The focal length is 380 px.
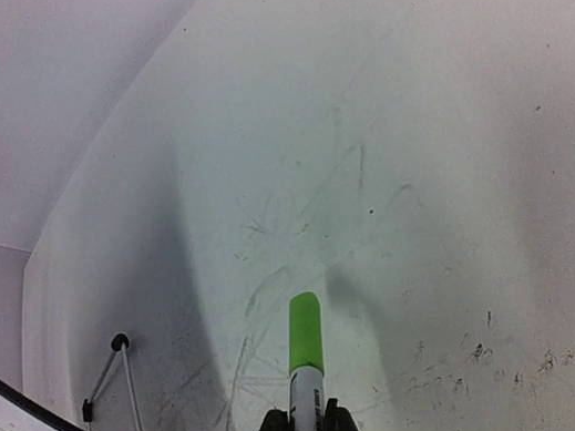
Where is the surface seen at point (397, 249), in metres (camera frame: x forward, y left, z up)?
(0.151, -0.045, -0.014)

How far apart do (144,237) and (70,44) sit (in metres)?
0.318

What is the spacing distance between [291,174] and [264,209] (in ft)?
0.085

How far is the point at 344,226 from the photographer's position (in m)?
0.173

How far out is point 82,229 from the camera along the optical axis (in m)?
0.465

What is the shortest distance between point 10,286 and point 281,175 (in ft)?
3.086

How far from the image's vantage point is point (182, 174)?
28.8 cm

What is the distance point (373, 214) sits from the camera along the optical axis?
163 mm

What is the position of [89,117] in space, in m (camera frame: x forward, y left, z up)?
(0.548, 0.319, 0.159)

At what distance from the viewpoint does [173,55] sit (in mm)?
374

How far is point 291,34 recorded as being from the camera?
236 mm

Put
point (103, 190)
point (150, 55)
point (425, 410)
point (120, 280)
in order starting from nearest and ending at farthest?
point (425, 410) < point (120, 280) < point (103, 190) < point (150, 55)

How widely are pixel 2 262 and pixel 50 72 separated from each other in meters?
0.628

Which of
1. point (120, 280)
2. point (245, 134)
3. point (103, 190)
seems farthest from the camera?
point (103, 190)

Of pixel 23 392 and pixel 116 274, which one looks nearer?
pixel 116 274

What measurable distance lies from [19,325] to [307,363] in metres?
0.969

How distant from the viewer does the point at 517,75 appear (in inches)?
5.05

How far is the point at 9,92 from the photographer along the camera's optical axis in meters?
0.452

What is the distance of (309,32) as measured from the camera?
224mm

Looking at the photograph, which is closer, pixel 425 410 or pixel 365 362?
pixel 425 410

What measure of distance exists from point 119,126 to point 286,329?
0.381 m

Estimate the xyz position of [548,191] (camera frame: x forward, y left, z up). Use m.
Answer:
(0.113, -0.092, 0.010)
